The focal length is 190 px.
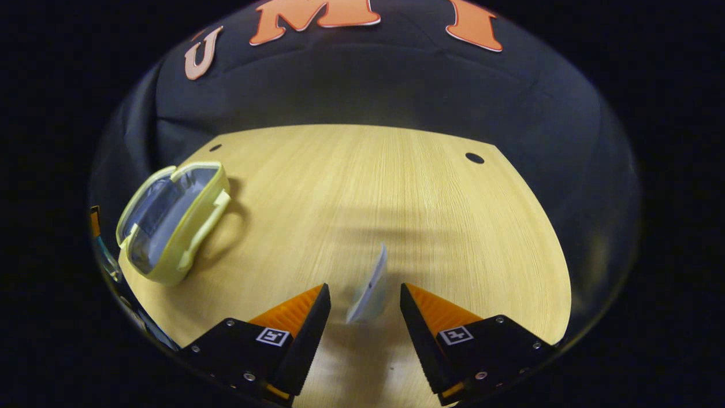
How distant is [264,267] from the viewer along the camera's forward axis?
0.215 metres

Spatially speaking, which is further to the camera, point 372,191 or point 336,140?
point 336,140

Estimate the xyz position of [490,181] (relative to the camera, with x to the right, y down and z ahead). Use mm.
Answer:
(290, -60, 349)

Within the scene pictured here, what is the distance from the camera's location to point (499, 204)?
0.299 meters

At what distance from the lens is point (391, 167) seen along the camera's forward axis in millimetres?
376

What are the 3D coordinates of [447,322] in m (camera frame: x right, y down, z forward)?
(0.050, 0.078, 0.079)

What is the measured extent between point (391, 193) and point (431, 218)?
0.085m

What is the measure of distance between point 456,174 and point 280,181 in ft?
1.209

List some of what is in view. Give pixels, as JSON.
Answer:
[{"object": "suitcase", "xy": [169, 221]}, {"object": "tube", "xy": [370, 285]}]

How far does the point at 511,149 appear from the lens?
0.467 meters

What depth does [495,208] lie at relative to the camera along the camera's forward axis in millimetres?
291

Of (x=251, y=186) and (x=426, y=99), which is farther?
(x=426, y=99)

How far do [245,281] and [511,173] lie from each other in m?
0.632

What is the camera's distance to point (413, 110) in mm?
460

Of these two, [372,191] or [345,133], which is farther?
[345,133]

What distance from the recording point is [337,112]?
20.02 inches

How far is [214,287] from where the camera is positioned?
180 millimetres

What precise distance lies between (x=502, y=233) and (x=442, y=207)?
12.5cm
